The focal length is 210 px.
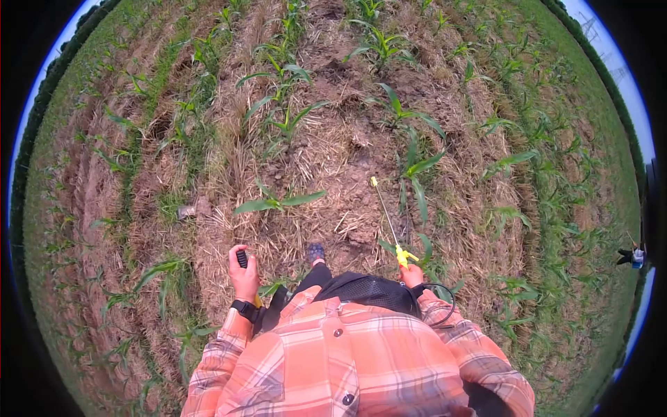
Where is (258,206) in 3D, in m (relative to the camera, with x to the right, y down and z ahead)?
(-0.378, -0.036, 1.014)

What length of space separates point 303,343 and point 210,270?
121.8cm

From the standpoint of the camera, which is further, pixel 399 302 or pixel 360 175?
pixel 360 175

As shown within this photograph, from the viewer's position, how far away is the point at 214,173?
1.200 meters

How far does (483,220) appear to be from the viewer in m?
1.275

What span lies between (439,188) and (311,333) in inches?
50.15

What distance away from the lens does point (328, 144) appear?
1317 mm

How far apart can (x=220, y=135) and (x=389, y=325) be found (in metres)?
1.486

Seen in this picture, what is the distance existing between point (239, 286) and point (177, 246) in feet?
3.897

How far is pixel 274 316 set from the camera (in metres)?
0.444

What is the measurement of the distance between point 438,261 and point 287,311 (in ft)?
3.526

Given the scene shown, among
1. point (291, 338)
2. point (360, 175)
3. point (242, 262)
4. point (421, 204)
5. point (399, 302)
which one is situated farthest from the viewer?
point (360, 175)

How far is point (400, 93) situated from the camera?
1430 mm

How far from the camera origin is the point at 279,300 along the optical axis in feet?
1.743

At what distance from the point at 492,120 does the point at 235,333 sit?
70.83 inches

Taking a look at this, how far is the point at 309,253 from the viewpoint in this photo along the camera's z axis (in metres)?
1.207

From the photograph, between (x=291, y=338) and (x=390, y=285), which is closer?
(x=291, y=338)

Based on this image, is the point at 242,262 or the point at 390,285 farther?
the point at 242,262

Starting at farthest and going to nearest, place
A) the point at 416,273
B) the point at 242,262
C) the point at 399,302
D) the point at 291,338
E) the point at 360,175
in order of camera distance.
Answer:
1. the point at 360,175
2. the point at 416,273
3. the point at 242,262
4. the point at 399,302
5. the point at 291,338

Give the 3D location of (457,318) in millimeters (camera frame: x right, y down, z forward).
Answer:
(252, 216, 347)

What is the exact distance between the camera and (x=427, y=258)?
3.284 ft

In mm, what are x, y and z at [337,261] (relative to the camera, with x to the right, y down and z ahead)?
(17, 277, 1205)

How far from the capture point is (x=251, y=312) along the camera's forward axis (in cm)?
40.7
